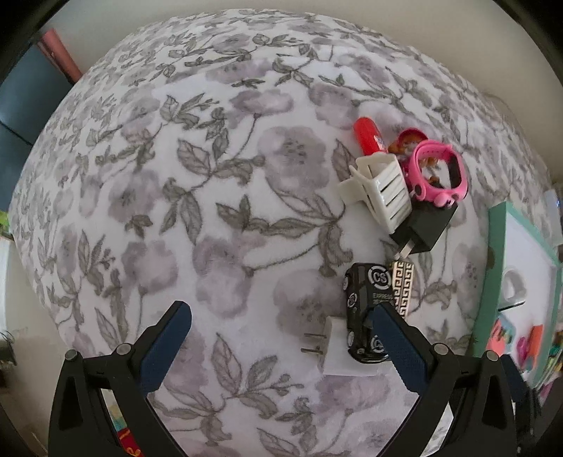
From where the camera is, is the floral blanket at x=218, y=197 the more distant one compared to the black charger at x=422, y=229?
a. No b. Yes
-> b. Yes
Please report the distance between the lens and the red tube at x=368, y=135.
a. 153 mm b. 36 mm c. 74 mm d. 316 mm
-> a. 153 mm
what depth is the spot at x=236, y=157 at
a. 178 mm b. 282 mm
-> a. 178 mm
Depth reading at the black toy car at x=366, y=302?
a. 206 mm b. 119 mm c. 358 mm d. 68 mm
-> b. 119 mm
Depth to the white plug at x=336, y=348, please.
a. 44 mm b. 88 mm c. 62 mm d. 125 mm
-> d. 125 mm
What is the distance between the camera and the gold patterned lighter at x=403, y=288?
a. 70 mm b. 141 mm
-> b. 141 mm
